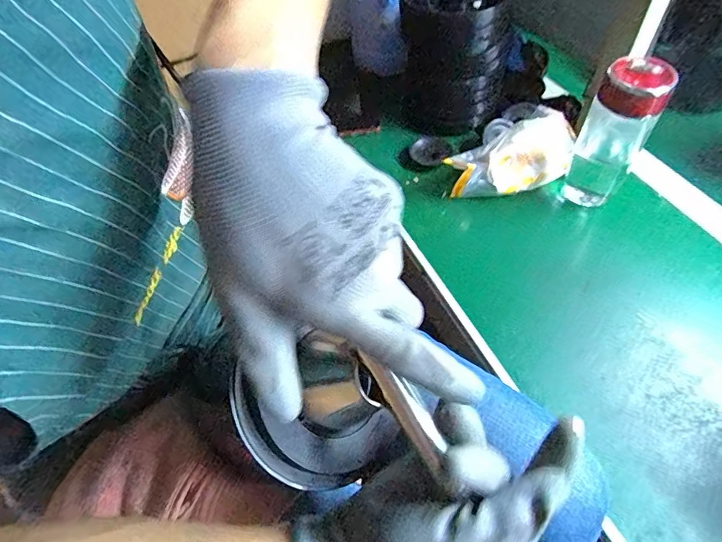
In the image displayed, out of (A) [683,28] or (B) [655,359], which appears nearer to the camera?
(B) [655,359]

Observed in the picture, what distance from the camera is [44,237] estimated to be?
18.9cm

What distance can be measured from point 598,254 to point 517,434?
12.58 inches

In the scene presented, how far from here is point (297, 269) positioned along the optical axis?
193mm

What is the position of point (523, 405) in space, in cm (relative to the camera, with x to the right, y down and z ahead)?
(12.0, 10.0, 33.8)

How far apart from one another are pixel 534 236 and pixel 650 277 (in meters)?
0.137

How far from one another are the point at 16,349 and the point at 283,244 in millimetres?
124

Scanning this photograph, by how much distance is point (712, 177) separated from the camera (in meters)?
0.704

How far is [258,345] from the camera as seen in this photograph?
7.79 inches

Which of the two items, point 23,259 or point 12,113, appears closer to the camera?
point 12,113

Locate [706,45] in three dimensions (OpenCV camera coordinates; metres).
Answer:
(0.565, -0.368, 0.747)

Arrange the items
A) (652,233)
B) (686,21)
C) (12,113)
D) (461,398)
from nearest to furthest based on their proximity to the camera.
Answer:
(12,113) < (461,398) < (652,233) < (686,21)

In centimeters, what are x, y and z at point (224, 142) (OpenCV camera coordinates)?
(-5.6, -5.3, 18.8)

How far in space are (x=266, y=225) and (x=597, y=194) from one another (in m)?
0.540

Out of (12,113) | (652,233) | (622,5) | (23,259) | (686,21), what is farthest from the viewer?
(686,21)

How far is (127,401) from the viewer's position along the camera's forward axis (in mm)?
380

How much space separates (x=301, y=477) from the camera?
268mm

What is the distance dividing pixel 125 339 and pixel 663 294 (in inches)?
21.11

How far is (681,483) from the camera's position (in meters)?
0.406

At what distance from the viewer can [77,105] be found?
18.4 cm

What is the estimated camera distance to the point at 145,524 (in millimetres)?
269

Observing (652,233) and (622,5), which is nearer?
(652,233)

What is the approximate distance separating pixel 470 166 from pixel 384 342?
42.1 centimetres
